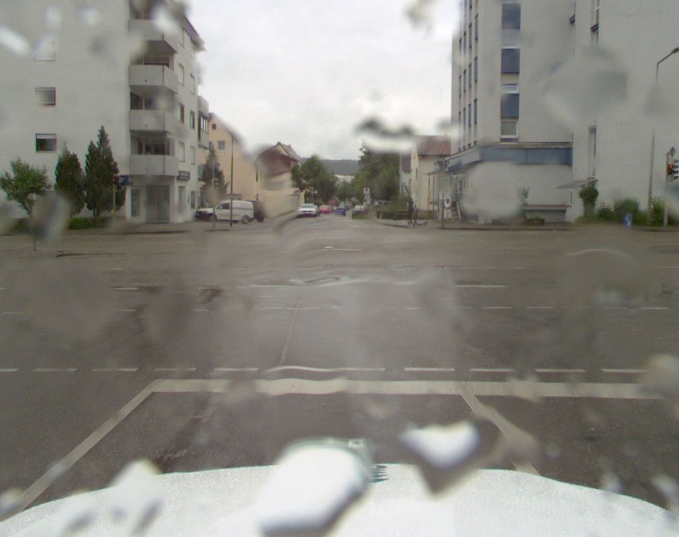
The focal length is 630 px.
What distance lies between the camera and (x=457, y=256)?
20.8 metres

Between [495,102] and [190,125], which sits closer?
[495,102]

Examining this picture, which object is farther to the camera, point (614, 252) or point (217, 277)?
point (614, 252)

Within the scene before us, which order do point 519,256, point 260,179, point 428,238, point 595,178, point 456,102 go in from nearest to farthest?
point 519,256, point 428,238, point 595,178, point 456,102, point 260,179

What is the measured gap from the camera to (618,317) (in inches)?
409

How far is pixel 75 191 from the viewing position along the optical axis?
34280mm

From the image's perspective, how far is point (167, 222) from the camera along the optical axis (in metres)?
41.9

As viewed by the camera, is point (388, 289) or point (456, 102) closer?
point (388, 289)

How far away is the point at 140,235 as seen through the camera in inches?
1244

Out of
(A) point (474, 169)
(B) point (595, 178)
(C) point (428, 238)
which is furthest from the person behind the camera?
(A) point (474, 169)

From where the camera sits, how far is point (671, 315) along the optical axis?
35.6 ft

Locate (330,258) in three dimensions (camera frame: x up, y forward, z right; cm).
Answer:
(35, 2072, -31)

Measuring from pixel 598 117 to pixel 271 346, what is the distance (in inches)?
1230

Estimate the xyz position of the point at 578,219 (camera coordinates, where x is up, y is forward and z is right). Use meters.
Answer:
(2.66, 33.86, 12.81)

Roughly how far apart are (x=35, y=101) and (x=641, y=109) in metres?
34.8

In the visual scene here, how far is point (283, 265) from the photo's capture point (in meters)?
19.0

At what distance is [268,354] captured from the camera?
7720mm

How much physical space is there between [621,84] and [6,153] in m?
35.7

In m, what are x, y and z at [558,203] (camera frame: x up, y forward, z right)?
(4.10, 39.62, 13.78)

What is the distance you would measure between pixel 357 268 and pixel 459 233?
1312 centimetres

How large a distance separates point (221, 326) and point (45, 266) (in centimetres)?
1221

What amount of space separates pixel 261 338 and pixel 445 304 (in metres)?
4.47

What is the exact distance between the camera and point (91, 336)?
29.5 ft
